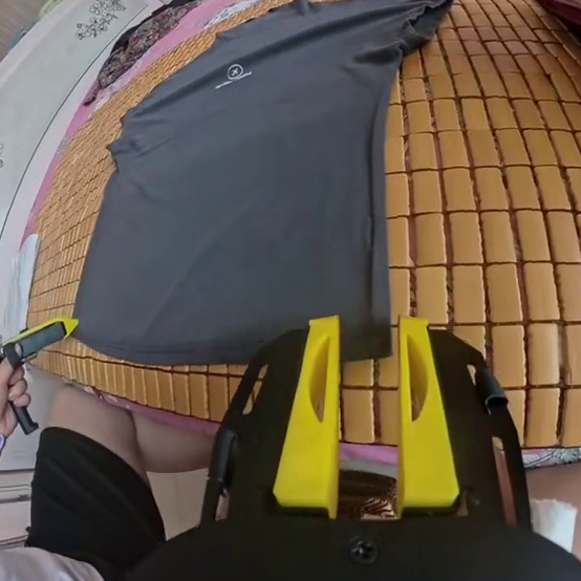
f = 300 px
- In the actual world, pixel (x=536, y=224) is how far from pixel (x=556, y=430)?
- 12.9 centimeters
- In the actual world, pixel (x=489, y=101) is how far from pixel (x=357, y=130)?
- 11.5 centimeters
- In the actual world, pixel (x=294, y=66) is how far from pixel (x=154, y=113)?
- 29.6 centimeters
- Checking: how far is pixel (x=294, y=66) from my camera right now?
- 30.8 centimeters
